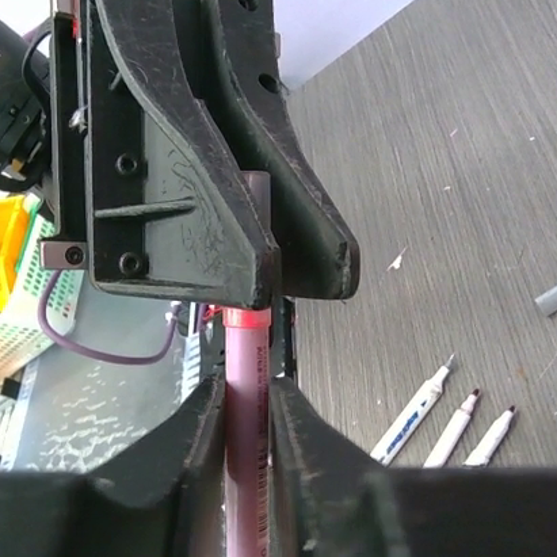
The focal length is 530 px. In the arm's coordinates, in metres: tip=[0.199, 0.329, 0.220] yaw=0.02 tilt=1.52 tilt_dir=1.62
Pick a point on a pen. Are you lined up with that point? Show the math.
Pen: at (430, 390)
Spot straight below the gripper: (498, 538)
Gap right in the image ≈ -0.017 m
Gap up in the image ≈ 0.092 m
Image right, in the arm's axes = (cos(yaw), sin(yaw)) = (cos(0.02), sin(0.02)) = (1.000, 0.020)
Image up, in the arm's axes = (-sin(yaw), cos(yaw)) = (-0.020, 1.000)
Move = gap right × image right + gap up × image up = -0.017 × (1.000, 0.020) + 0.092 × (-0.020, 1.000) = (-0.019, 0.092) m
Target = tip + move = (0.199, 0.329) + (-0.019, 0.092) = (0.180, 0.421) m
Distance to move = √((-0.019)² + 0.092²) = 0.094 m
Lined up (within 0.02 m)? 0.094 ≥ 0.02, so no
